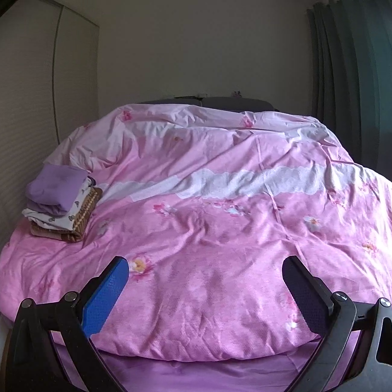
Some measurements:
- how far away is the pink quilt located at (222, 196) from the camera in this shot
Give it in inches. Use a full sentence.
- Relative to the camera, the pink quilt located at (222, 196) sits at a depth of 23.1 in.
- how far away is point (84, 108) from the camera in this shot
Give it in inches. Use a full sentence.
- Relative to the camera, point (84, 108) sits at a depth of 69.4 in.
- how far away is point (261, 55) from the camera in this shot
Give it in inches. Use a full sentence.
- Relative to the camera, point (261, 55) sits at a depth of 71.0 in.
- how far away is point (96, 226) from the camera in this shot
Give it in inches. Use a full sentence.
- Relative to the camera, point (96, 226) sits at a depth of 18.5 in.
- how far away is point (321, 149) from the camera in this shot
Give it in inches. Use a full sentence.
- Relative to the camera, point (321, 149) sits at a depth of 27.5 in.
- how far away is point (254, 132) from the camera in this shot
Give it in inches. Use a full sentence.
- Relative to the camera, point (254, 132) sits at a depth of 31.0 in.
